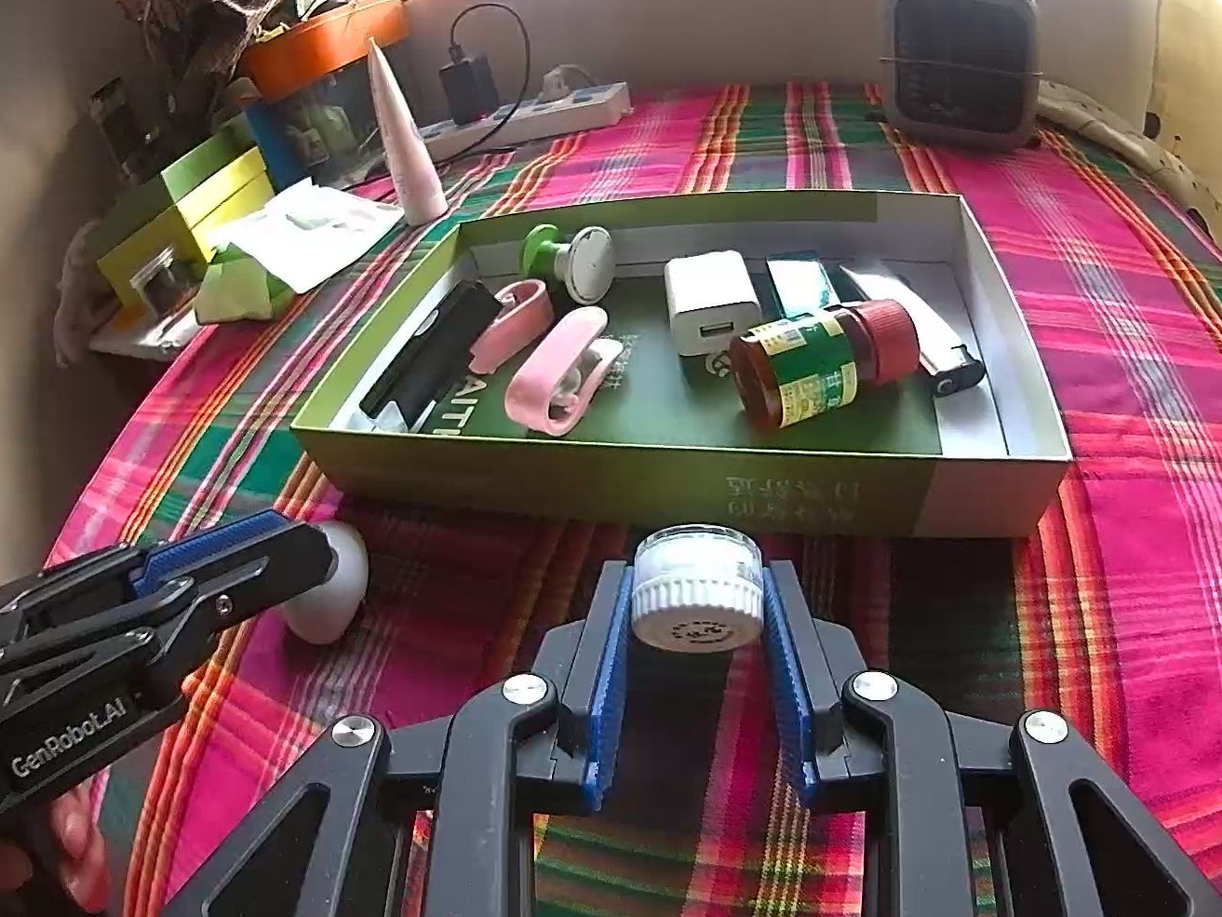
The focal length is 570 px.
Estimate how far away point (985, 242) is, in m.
0.184
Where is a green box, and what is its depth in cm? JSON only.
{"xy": [713, 463], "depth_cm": 13.6}
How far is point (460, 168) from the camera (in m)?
0.439
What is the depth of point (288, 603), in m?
0.137
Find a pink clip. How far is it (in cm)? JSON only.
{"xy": [553, 387], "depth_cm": 17.9}
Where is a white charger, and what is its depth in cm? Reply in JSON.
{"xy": [713, 299], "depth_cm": 20.0}
